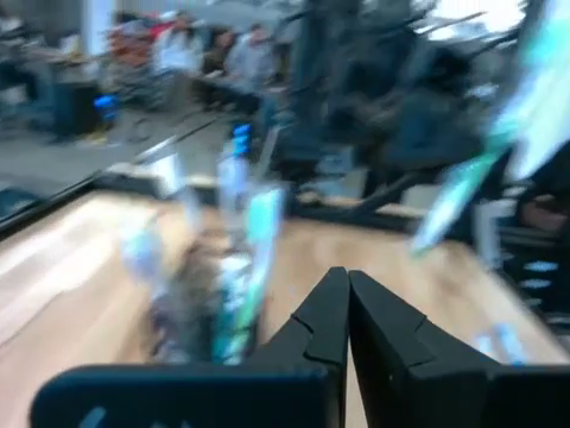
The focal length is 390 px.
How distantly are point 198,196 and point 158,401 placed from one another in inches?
29.52

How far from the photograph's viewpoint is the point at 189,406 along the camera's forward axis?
0.036 metres

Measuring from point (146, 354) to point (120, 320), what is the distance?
61 millimetres

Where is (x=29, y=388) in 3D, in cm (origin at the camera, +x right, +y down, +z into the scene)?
(-20.2, 13.8, 31.5)

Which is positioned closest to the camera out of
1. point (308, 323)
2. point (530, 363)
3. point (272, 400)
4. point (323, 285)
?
point (272, 400)

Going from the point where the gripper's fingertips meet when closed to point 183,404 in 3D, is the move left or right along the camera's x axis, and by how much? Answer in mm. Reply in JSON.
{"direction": "left", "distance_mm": 27}

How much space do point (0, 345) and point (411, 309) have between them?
40.1 cm

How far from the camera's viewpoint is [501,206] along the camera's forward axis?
67.5 centimetres

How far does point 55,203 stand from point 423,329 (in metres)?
0.689

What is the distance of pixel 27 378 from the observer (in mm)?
323

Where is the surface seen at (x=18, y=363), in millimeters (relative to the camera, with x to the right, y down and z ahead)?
(-224, 126, 336)

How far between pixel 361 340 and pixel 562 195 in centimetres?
88.6

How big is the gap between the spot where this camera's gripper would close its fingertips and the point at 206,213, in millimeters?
616

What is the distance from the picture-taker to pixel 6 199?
1.977ft

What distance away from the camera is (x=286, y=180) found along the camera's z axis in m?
0.741

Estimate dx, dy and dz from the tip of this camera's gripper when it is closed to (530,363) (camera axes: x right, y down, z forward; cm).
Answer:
(26.8, 15.3, 31.5)

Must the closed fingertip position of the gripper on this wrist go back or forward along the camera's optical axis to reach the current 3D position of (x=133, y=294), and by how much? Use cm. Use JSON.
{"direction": "forward", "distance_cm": 34.5}

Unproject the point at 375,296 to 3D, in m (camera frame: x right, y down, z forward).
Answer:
(0.020, 0.018, 0.085)

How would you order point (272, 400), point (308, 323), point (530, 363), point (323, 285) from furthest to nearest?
point (530, 363)
point (323, 285)
point (308, 323)
point (272, 400)

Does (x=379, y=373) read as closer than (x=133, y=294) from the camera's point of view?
Yes

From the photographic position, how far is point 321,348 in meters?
0.062

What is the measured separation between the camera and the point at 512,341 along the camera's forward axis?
0.459 m

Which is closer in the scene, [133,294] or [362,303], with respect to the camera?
[362,303]

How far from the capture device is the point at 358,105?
29.1 centimetres

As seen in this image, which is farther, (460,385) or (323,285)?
(323,285)

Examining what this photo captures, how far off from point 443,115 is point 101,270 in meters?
0.429

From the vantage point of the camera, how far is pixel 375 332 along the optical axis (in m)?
0.072
